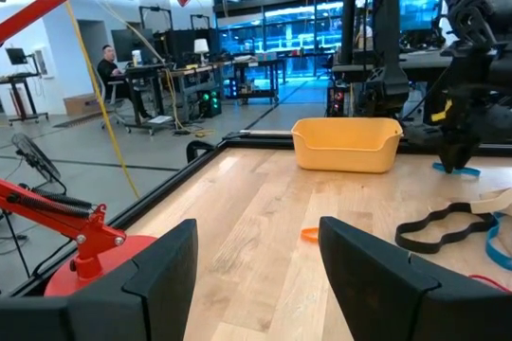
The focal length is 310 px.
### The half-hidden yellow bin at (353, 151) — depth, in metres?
0.570 metres

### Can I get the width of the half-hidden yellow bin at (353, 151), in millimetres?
185 millimetres

